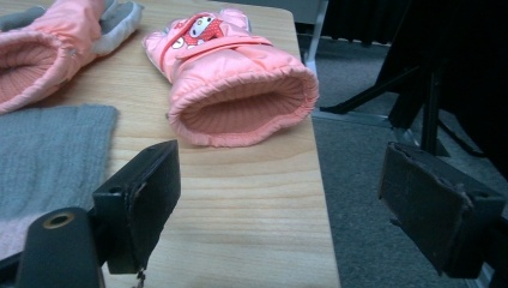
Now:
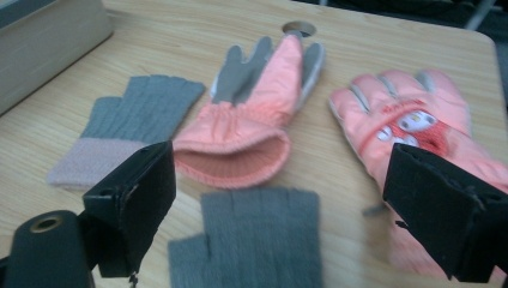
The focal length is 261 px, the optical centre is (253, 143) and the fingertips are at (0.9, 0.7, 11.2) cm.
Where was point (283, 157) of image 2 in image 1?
[57, 62]
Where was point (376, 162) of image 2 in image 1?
[173, 67]
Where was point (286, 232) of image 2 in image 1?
[64, 136]
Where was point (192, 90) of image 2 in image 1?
out of view
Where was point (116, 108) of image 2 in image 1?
out of view
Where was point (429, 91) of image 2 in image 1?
[219, 13]
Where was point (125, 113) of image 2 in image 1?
out of view
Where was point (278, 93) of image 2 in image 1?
[63, 17]
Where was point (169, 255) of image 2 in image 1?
out of view
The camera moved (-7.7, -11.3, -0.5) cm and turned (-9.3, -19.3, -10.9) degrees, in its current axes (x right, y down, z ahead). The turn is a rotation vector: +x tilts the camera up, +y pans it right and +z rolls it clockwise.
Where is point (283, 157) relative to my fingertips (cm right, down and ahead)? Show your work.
Match in image 1: (57, 62)
Lens distortion: small
With the camera's turn undone = (57, 62) rotated by (9.3, 19.3, 10.9) degrees = (181, 5)
Parallax in y = 5 - 157 = -152 px
Pixels from centre = 5 - 143 = -138 px
Depth = (focal length * move down - pixels from centre * move ahead) / parallax = (261 * (-11.3) - (-138) * (-0.5)) / (-152) = (-2949.3 - 69) / (-152) = -3018.3 / (-152) = 19.9 cm
Right of the camera = (x - centre x) * depth / focal length = (283 - 253) * 19.9 / 261 = 2.3 cm
Down from the camera = (y - centre y) * depth / focal length = (157 - 143) * 19.9 / 261 = 1.1 cm
Offset = (right, down, depth) - fingertips = (2.3, 1.1, 19.9) - (0.9, 0.7, 11.2) = (1.4, 0.4, 8.7) cm
Between the fingers? no
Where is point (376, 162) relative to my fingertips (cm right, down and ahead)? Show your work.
Match in image 1: (173, 67)
Lens distortion: small
With the camera's turn undone = (173, 67) rotated by (9.3, 19.3, 10.9) degrees = (281, 16)
Parallax in y = 16 - 162 = -146 px
Pixels from centre = 16 - 143 = -127 px
Depth = (focal length * move down - pixels from centre * move ahead) / parallax = (261 * (-11.3) - (-127) * (-0.5)) / (-146) = (-2949.3 - 63.5) / (-146) = -3012.8 / (-146) = 20.6 cm
Right of the camera = (x - centre x) * depth / focal length = (376 - 253) * 20.6 / 261 = 9.7 cm
Down from the camera = (y - centre y) * depth / focal length = (162 - 143) * 20.6 / 261 = 1.5 cm
Offset = (right, down, depth) - fingertips = (9.7, 1.5, 20.6) - (0.9, 0.7, 11.2) = (8.8, 0.8, 9.4) cm
Between the fingers? no
